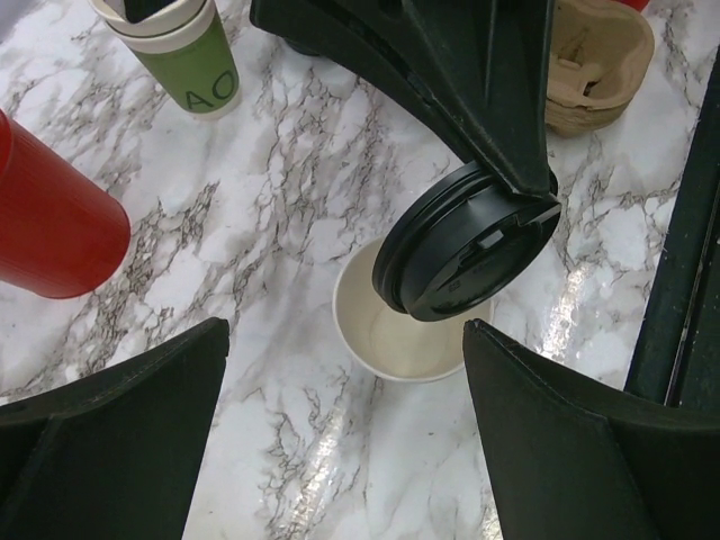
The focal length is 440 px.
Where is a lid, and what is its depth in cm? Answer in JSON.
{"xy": [466, 239], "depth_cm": 15.6}
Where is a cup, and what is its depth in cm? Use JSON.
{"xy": [403, 349], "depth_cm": 34.4}
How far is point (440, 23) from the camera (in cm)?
14.7
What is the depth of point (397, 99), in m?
0.16
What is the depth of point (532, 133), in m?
0.16
